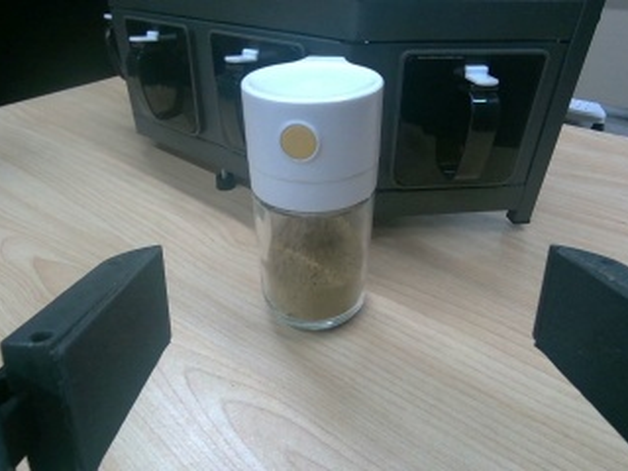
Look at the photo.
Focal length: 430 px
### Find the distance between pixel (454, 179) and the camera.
22.4 centimetres

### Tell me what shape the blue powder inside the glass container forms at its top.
The powder is brownish, not blue.

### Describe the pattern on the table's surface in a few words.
Light wood grain

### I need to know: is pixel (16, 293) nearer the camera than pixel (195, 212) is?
Yes

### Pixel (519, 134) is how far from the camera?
23.0 centimetres

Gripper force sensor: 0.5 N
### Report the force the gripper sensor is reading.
0.5 N

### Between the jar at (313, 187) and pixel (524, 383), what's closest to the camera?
The jar at (313, 187)

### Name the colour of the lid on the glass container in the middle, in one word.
White

